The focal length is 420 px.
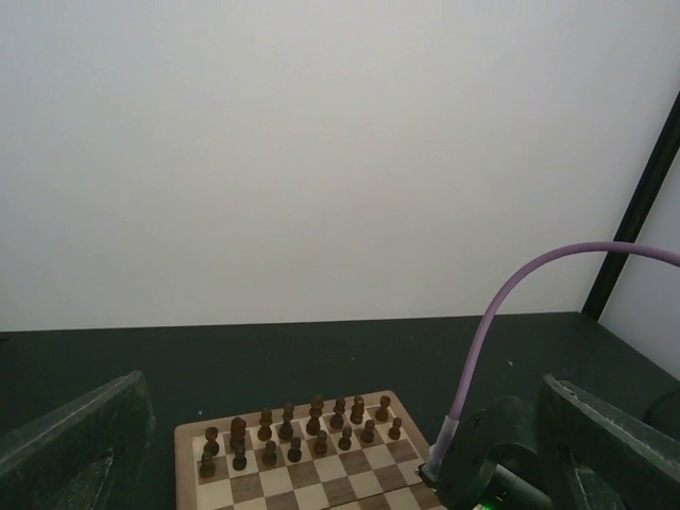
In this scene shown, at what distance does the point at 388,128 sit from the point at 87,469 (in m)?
0.659

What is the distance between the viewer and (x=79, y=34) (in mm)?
516

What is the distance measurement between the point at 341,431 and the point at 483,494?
32.6cm

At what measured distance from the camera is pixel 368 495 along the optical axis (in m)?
0.436

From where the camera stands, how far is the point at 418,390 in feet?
2.077

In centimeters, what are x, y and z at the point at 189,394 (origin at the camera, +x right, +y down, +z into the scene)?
(-20.7, 18.5, 56.3)

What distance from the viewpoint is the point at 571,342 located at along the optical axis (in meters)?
0.817

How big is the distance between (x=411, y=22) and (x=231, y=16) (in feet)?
0.854

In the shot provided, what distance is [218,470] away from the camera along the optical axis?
0.439 meters

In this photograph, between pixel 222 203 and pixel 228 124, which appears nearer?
pixel 228 124

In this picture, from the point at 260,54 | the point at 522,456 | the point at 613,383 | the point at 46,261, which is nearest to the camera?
the point at 522,456

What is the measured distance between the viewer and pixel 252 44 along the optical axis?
571 millimetres

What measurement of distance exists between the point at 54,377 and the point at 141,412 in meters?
0.594

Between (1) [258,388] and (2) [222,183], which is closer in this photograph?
(1) [258,388]

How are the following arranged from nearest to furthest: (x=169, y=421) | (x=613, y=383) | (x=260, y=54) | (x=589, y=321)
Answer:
(x=169, y=421) → (x=260, y=54) → (x=613, y=383) → (x=589, y=321)

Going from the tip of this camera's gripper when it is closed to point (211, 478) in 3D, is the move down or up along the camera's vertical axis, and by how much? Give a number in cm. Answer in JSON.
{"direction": "down", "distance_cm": 19.6}

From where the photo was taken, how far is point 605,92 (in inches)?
29.49

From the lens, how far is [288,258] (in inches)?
28.73

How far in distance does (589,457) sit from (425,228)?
2.354 ft

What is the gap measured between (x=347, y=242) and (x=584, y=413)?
0.675 m

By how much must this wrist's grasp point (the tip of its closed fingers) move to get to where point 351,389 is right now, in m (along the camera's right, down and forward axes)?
(0.014, 0.161, 0.520)

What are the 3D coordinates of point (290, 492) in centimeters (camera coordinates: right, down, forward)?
(-5.3, 24.2, 42.8)

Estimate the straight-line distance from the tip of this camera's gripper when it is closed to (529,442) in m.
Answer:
0.149

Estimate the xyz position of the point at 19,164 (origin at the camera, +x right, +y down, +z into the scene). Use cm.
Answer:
(-43.8, -12.8, 56.0)

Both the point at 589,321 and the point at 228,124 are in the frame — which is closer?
the point at 228,124

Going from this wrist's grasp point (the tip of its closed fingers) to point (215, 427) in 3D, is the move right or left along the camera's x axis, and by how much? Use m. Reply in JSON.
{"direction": "left", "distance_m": 0.139}

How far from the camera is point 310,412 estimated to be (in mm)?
491
